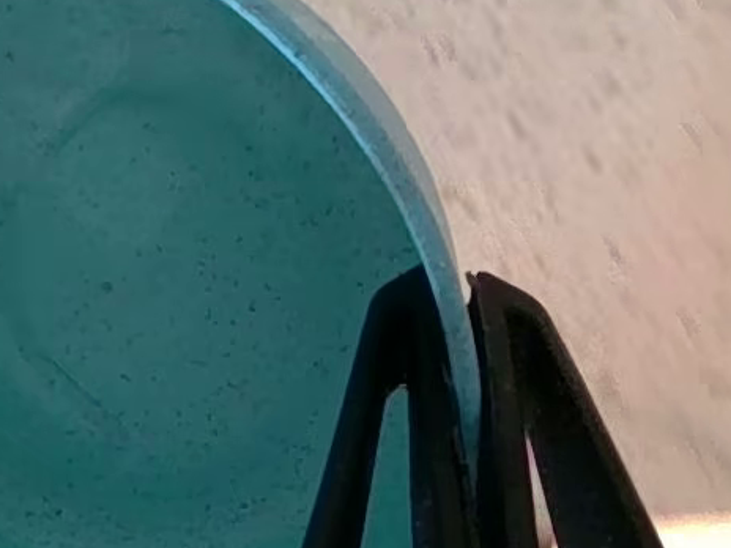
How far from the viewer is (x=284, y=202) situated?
0.500ft

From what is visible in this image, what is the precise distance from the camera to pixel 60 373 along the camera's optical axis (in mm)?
165

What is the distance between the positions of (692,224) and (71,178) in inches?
5.27

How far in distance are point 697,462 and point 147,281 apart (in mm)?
144

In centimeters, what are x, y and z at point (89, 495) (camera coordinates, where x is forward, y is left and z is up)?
(16.5, 4.6, -3.7)

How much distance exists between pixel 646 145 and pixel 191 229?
10.9 centimetres

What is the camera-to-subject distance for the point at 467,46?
0.724 ft

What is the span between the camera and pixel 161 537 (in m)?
0.163

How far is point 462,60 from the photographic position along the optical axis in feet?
0.726

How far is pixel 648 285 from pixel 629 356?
0.057 ft

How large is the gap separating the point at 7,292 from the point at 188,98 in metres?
0.044

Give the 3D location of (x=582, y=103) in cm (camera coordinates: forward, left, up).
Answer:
(22.0, -4.6, 3.6)

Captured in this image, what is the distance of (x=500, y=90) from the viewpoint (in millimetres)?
222

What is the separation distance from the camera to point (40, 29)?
142 mm

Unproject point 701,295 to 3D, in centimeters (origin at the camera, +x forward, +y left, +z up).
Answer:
(22.6, -7.5, -0.5)

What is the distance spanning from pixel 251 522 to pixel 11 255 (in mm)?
57

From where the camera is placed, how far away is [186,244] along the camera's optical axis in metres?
0.158

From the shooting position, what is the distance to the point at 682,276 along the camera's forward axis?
22.5 centimetres
